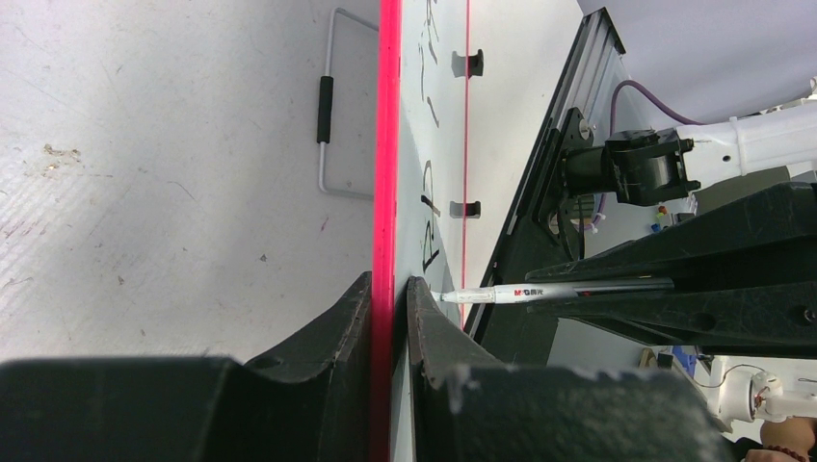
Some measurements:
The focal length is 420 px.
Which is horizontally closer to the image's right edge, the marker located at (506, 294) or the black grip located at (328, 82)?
the marker

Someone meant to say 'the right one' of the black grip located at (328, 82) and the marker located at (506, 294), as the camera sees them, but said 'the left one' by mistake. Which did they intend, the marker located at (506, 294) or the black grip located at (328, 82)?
the marker

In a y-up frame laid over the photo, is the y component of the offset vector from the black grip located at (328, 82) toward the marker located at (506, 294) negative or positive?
negative

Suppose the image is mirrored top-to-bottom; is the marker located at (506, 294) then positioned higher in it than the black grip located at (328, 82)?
yes

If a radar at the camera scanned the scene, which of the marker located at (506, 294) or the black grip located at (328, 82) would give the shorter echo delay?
the marker

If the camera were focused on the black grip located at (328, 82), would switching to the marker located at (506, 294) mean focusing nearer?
yes

